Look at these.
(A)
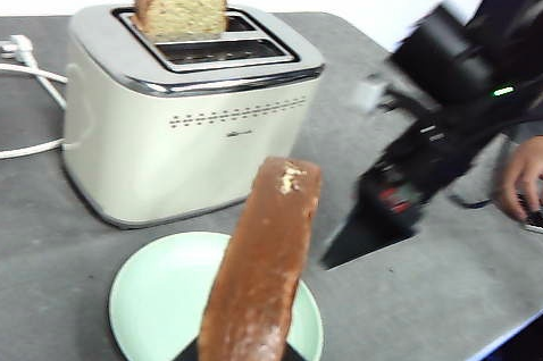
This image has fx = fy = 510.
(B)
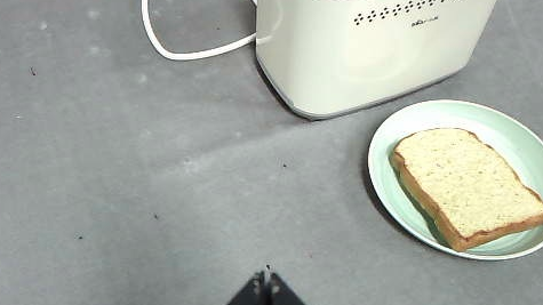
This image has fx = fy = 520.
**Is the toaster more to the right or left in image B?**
right

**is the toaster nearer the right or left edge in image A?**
left

